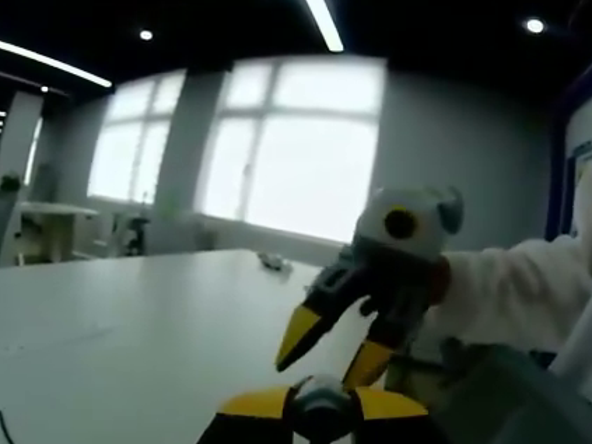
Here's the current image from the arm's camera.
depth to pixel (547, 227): 1769 millimetres
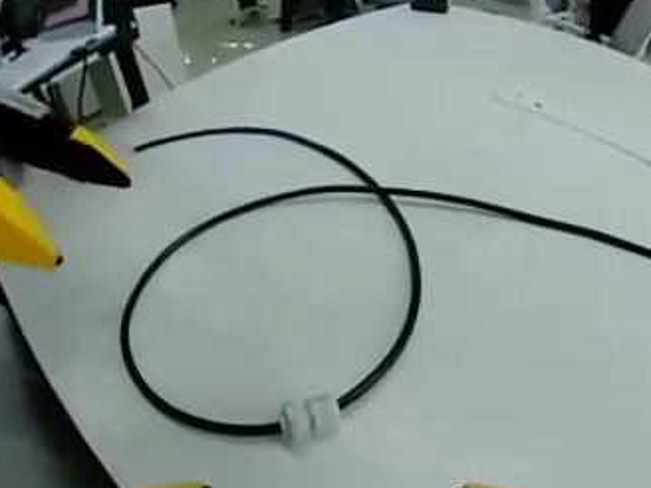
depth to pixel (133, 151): 487 millimetres
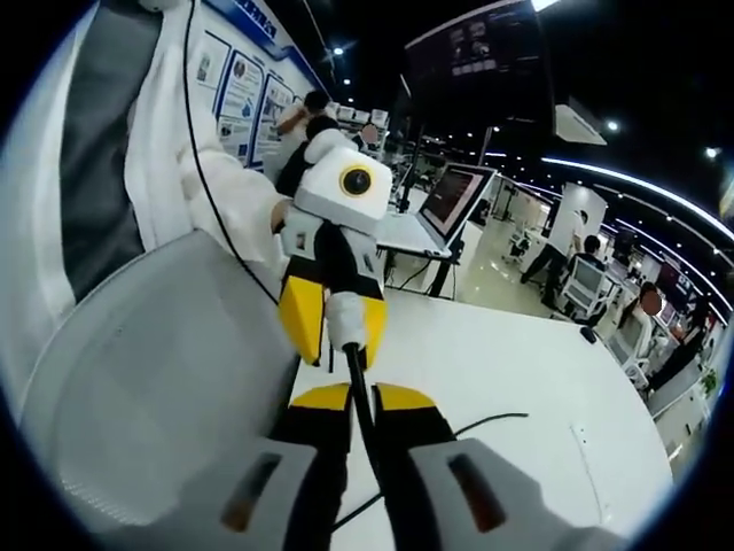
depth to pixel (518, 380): 425 millimetres
